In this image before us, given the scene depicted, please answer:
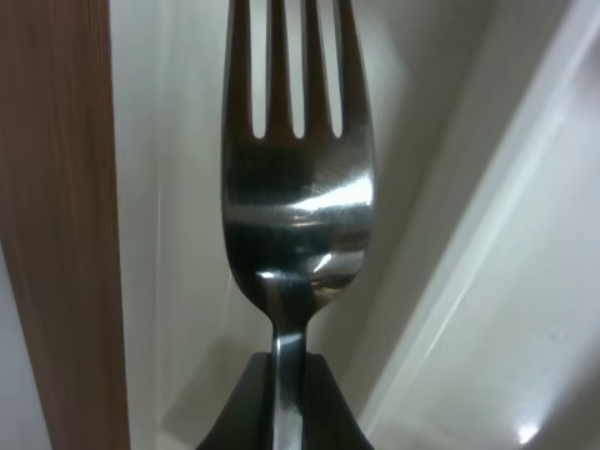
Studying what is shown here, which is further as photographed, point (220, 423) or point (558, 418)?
point (558, 418)

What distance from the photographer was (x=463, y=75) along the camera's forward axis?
0.133 metres

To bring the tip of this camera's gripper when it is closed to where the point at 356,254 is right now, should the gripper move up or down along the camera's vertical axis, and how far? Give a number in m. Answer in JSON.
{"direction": "up", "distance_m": 0.028}

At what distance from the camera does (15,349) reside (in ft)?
1.206

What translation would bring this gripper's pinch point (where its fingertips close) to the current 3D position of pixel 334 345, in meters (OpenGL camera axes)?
(0.021, -0.026, -0.108)

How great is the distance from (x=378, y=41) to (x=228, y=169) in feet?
0.280

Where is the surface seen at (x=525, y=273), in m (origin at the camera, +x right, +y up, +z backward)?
(0.085, -0.018, -0.156)

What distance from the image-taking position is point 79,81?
0.665 ft

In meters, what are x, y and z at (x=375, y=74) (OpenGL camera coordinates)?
(0.026, 0.053, -0.143)

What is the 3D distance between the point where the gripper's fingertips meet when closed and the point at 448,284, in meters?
0.092

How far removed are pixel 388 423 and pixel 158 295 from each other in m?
0.142

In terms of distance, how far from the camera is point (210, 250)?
0.190 meters

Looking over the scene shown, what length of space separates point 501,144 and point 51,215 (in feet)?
0.877

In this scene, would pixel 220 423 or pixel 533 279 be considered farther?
pixel 533 279

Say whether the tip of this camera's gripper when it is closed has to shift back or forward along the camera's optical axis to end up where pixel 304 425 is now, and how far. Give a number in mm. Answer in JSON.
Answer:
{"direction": "back", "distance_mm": 33}

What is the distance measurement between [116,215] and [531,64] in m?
0.215

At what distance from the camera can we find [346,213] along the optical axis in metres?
0.086

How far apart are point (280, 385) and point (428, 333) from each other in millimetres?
113

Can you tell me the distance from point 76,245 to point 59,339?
126 millimetres

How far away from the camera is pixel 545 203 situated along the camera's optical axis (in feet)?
0.468

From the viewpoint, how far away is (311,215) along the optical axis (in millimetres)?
84

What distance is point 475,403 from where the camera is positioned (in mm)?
191

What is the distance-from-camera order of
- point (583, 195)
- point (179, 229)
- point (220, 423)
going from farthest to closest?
point (179, 229), point (583, 195), point (220, 423)

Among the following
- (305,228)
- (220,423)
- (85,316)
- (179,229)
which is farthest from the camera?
(85,316)

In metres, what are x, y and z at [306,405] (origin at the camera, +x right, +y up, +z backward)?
(0.001, -0.030, -0.067)

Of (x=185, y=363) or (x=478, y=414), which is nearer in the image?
(x=478, y=414)

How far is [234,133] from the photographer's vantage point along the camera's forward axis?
8.3 cm
